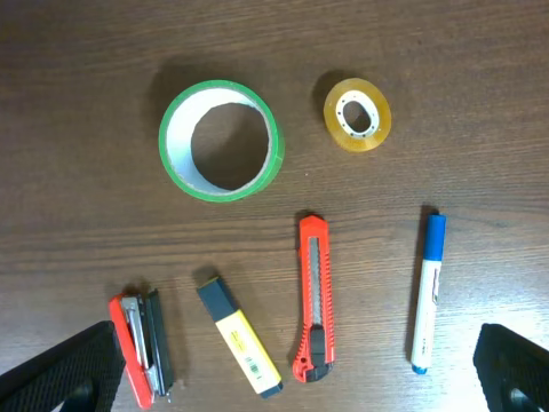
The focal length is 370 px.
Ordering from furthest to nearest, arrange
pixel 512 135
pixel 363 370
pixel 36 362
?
pixel 363 370
pixel 512 135
pixel 36 362

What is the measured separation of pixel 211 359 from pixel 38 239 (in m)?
0.195

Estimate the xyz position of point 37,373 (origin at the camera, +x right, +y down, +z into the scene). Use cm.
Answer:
(-4.2, 3.0, 6.9)

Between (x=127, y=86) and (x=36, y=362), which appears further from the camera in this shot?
(x=127, y=86)

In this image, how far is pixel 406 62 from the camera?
303mm

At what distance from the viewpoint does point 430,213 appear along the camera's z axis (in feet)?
1.018

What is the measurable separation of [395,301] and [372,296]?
0.067 ft

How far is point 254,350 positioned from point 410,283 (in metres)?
0.148

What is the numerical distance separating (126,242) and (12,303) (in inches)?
5.12

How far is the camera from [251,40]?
318 mm

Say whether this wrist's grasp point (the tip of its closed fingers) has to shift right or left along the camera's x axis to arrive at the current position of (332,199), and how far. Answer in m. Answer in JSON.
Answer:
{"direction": "right", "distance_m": 0.044}

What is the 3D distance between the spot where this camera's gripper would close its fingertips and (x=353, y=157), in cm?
24.1

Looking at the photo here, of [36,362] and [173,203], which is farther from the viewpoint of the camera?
[173,203]

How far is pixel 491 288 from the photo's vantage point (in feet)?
1.015

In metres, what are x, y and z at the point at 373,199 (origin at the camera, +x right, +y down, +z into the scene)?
(0.086, -0.005, 0.316)

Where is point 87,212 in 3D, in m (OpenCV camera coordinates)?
(-0.169, 0.006, 0.350)

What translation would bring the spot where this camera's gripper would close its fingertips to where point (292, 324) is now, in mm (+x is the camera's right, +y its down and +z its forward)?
(10, 72, 240)

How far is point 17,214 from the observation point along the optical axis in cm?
35.9

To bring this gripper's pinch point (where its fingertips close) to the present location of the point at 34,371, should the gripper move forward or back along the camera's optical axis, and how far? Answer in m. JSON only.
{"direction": "back", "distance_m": 0.025}

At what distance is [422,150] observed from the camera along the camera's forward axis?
307 millimetres

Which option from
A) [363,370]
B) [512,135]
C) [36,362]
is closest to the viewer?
[36,362]

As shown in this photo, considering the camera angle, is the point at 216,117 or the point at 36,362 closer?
the point at 36,362

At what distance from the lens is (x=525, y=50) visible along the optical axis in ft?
0.950

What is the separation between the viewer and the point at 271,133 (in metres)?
0.272

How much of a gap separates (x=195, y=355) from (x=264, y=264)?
10.9cm

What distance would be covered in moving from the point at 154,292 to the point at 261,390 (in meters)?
0.129

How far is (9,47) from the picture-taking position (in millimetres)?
346
